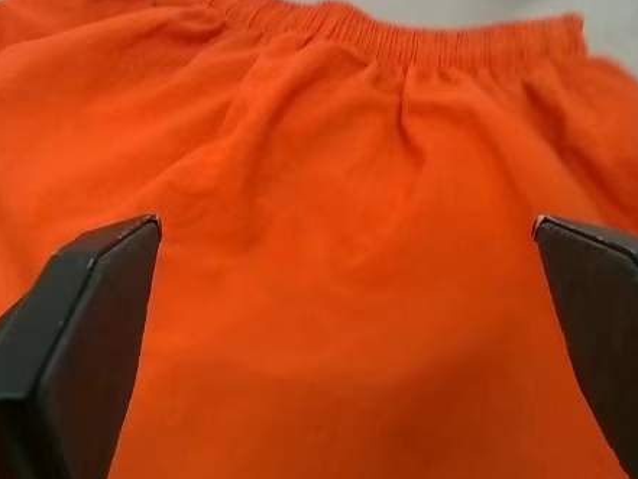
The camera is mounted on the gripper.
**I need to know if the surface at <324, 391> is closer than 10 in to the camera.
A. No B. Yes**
B

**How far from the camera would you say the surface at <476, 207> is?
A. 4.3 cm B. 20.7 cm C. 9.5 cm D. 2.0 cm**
B

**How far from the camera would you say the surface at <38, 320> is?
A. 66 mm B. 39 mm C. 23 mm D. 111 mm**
A

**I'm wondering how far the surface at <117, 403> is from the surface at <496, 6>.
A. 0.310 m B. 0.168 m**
A

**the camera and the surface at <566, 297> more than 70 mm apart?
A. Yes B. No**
A

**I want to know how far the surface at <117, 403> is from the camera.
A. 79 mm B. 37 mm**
A

